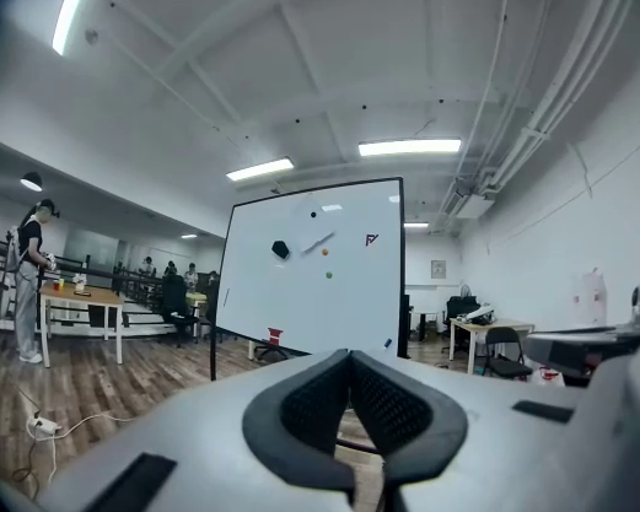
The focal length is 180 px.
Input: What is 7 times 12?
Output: 84
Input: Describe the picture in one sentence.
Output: A wide-angle view past a black gripper shows a whiteboard on a stand in a large room with a wood-look floor, with tables, chairs and a few people around.
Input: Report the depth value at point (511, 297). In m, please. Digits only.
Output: 2.12
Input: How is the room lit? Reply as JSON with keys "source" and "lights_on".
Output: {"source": "ceiling light fixtures", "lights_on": true}
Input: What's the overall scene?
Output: It is a large indoor workspace with white walls, exposed ceiling pipes and a wood-look floor. A whiteboard with a few small items on it stands in the middle, with tables and chairs on both sides. A person in a black top stands by a table on the left, and more people are farther back.
